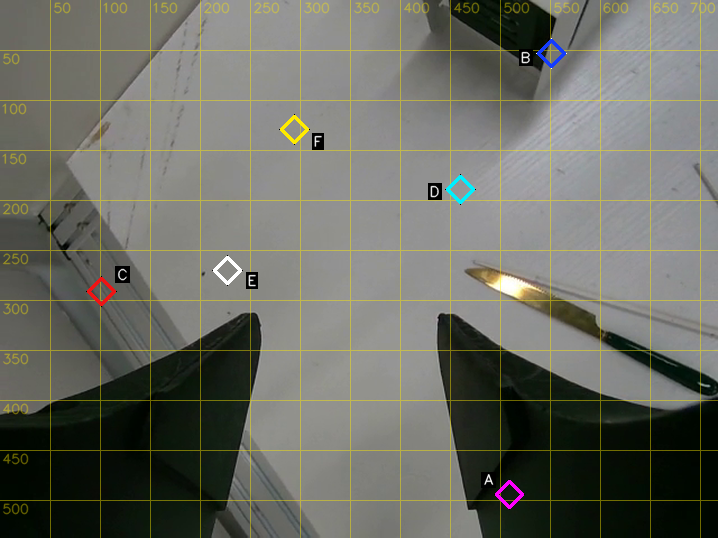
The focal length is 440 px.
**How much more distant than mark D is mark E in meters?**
0.066 m

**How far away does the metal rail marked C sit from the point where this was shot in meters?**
0.499 m

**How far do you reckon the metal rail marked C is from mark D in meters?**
0.413 m

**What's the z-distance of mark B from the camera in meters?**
0.277 m

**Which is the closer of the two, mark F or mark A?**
mark A

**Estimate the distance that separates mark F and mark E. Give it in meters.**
0.151 m

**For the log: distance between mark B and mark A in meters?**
0.284 m

